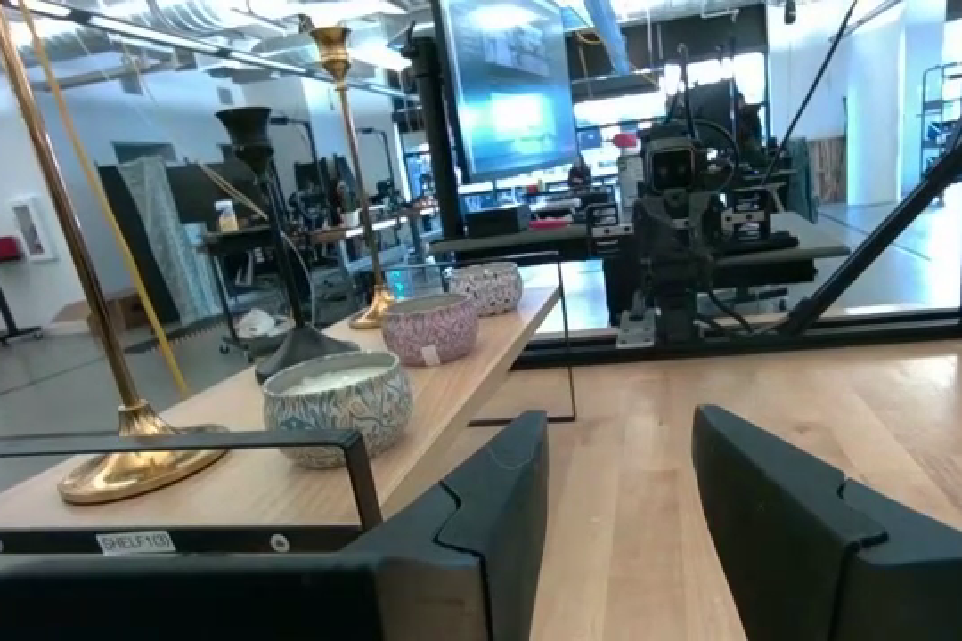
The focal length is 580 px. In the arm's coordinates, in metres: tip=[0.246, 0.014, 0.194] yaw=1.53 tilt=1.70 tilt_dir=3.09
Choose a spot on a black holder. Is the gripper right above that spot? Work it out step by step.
Black holder: pixel (305, 346)
Going straight down, the gripper lands: below the picture
Error right in the picture ≈ -0.190 m
Error up in the picture ≈ 0.268 m
Picture right, in the arm's axes = (cos(yaw), sin(yaw)) = (cos(1.53), sin(1.53)) = (0.041, 0.999)
Picture up, in the arm's axes = (-sin(yaw), cos(yaw)) = (-0.999, 0.041)
Move = error right × picture right + error up × picture up = -0.190 × (0.041, 0.999) + 0.268 × (-0.999, 0.041) = (-0.276, -0.179) m
Target = tip + move = (0.246, 0.014) + (-0.276, -0.179) = (-0.030, -0.165) m
Length of the move = √((-0.276)² + (-0.179)²) = 0.329 m
Lined up (within 0.02 m)? 0.329 ≥ 0.02, so no
